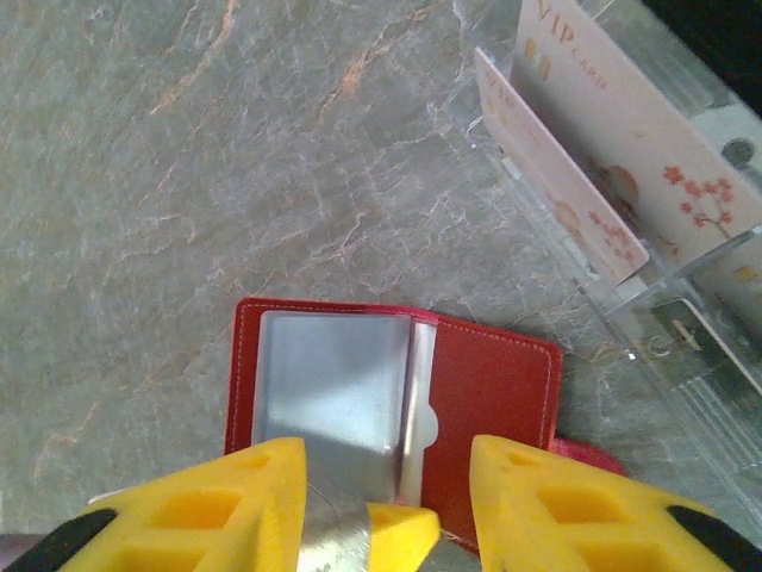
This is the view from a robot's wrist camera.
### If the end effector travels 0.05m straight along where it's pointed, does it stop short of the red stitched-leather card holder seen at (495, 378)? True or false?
True

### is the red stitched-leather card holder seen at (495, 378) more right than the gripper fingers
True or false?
True

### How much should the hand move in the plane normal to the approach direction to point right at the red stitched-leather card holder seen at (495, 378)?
0.045m to the right, then 0.048m down

